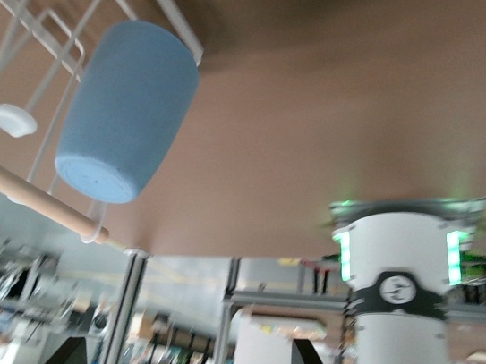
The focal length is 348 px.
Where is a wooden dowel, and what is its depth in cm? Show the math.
Location: (4, 177)
Endpoints: (7, 196), (19, 177)
Span in the image = sqrt((19 - 7)^2 + (196 - 177)^2) = 22 px
Actual span ≈ 1.3 cm
Depth = focal length * actual span / span in the image = 348 * 1.3 / 22 = 20.6 cm
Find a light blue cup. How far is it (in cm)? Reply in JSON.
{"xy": [128, 111], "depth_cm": 19.9}
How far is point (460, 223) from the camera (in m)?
0.468
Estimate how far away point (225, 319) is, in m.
1.417
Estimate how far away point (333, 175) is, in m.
0.440
